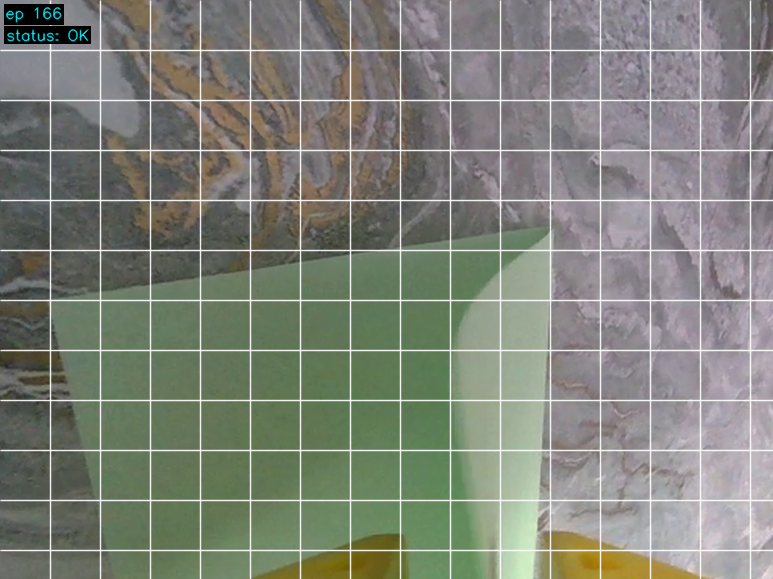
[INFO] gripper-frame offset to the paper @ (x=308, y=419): 28 millimeters left; 18 millimeters up; 15 millimeters forward
